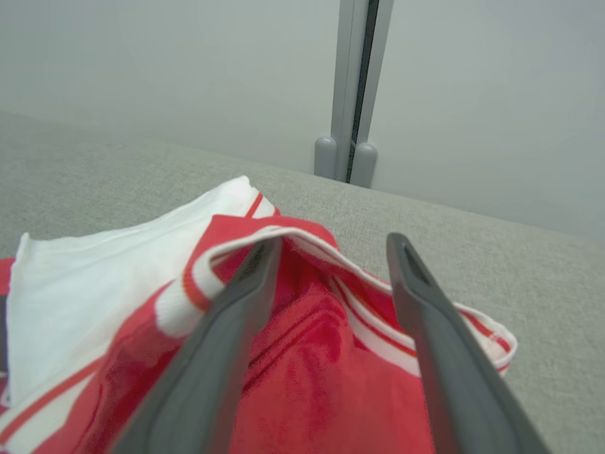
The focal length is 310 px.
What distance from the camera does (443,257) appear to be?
225mm

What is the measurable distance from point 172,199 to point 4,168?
162 mm

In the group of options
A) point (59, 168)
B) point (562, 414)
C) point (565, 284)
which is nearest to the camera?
point (562, 414)

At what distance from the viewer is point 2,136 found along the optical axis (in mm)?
334

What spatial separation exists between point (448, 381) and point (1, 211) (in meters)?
0.316

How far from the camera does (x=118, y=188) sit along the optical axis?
274 millimetres

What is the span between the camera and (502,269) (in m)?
0.220

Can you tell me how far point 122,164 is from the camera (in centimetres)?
30.3

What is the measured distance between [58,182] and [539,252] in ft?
1.328

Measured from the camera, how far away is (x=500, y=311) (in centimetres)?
19.1

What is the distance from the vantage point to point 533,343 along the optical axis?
0.175 metres

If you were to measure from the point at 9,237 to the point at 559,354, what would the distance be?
1.205 feet

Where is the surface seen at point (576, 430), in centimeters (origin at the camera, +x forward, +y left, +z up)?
(14.0, -14.1, -10.6)

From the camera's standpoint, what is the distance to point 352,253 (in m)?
0.223

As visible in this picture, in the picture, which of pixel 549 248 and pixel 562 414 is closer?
pixel 562 414

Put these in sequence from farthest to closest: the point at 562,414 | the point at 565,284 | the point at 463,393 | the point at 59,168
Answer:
the point at 59,168 > the point at 565,284 > the point at 562,414 > the point at 463,393

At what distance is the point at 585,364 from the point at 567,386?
0.94 inches

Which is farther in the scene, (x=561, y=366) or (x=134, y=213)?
(x=134, y=213)

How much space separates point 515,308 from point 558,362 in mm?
39

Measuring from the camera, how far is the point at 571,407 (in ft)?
0.487

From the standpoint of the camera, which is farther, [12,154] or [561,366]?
[12,154]

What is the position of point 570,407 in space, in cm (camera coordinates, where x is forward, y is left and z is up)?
(14.9, -14.4, -9.8)

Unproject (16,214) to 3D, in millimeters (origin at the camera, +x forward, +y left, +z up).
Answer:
(242, 210, 9)
